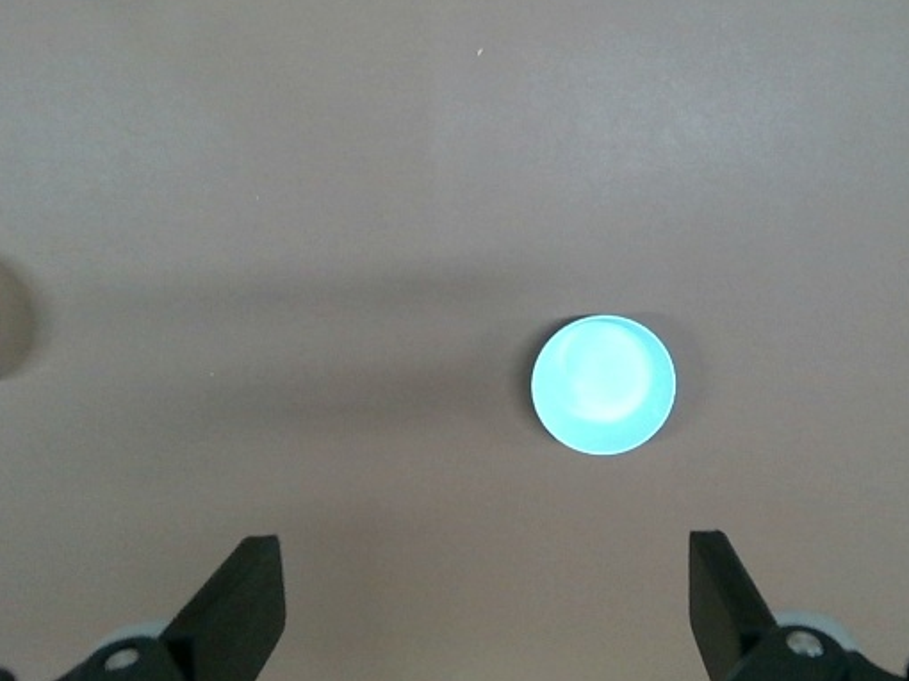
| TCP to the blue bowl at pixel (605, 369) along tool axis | 43.2 centimeters |
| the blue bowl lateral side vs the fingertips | right |
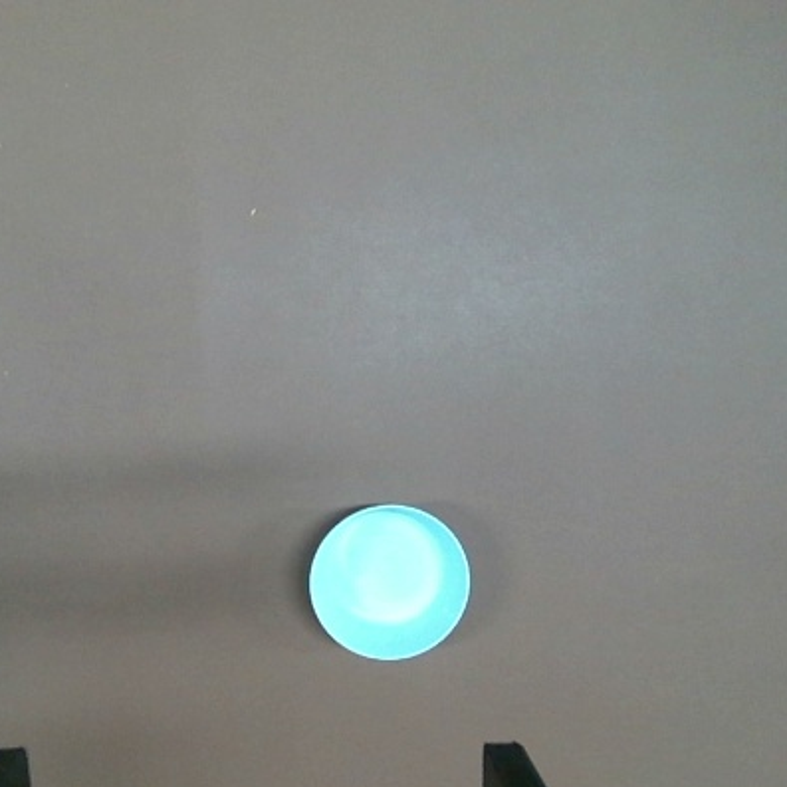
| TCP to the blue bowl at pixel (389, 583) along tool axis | 43.4 centimeters |
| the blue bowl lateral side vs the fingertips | right |
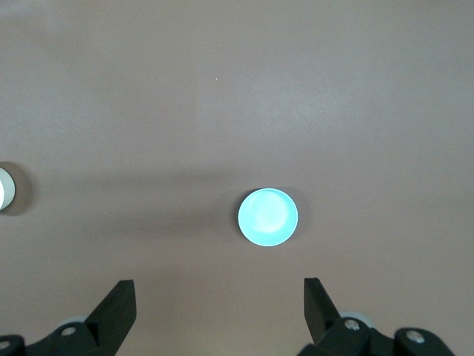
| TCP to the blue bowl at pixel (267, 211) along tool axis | 43.4 centimeters |
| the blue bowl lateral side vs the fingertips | right |
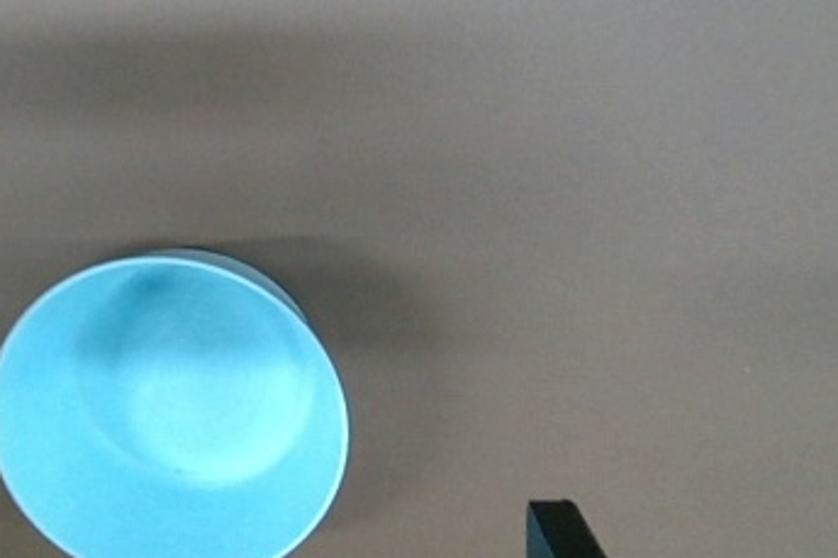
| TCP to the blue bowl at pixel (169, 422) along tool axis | 18.7 centimeters |
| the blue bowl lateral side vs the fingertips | left |
